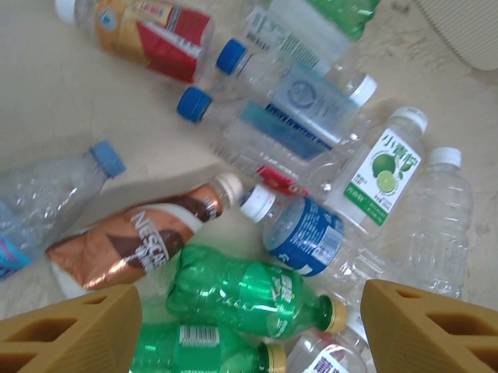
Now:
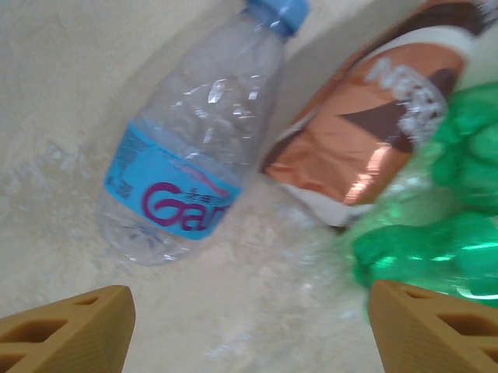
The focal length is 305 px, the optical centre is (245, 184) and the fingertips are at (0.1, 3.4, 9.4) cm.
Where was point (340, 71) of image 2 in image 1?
[124, 209]
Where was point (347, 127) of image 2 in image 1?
[106, 242]
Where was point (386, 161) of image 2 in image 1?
[121, 270]
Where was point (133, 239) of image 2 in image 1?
out of view
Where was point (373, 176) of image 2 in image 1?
[109, 276]
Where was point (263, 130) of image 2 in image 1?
[64, 226]
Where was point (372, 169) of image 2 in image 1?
[110, 272]
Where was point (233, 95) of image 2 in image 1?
[51, 198]
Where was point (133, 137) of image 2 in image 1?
out of view
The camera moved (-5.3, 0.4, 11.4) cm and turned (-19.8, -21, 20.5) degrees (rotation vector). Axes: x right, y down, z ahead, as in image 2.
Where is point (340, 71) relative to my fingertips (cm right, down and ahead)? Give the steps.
In image 1: (124, 209)
Lens distortion: small
With the camera's turn undone = (124, 209) rotated by (19.8, 21, -20.5) degrees = (236, 124)
Parallax in x = 236 - 340 = -104 px
Pixels from centre = 236 - 245 = -9 px
Depth = (focal length × move right - pixels from centre × move ahead) / parallax = (305 × (-5.3) - (-9) × 11.4) / (-104) = (-1616.5 - (-102.6)) / (-104) = -1513.9 / (-104) = 14.6 cm
Right of the camera = (x - centre x) × depth / focal length = (340 - 245) × 14.6 / 305 = 4.5 cm
Down from the camera = (y - centre y) × depth / focal length = (71 - 184) × 14.6 / 305 = -5.4 cm
Offset = (right, down, depth) - fingertips = (4.5, -5.4, 14.6) - (0.1, 3.4, 9.4) = (4.4, -8.8, 5.2) cm
Would the fingertips close on that exact spot? no
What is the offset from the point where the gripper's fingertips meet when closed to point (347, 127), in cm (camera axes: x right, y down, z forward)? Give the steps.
In image 1: (106, 242)
Lens distortion: small
With the camera's turn undone = (106, 242) rotated by (19.8, 21, -20.5) degrees = (234, 158)
Parallax in x = 234 - 347 = -113 px
Pixels from centre = 234 - 245 = -11 px
Depth = (focal length × move right - pixels from centre × move ahead) / parallax = (305 × (-5.3) - (-11) × 11.4) / (-113) = (-1616.5 - (-125.4)) / (-113) = -1491.1 / (-113) = 13.2 cm
Right of the camera = (x - centre x) × depth / focal length = (347 - 245) × 13.2 / 305 = 4.4 cm
Down from the camera = (y - centre y) × depth / focal length = (127 - 184) × 13.2 / 305 = -2.5 cm
Offset = (right, down, depth) - fingertips = (4.4, -2.5, 13.2) - (0.1, 3.4, 9.4) = (4.3, -5.9, 3.8) cm
Would the fingertips close on that exact spot? no
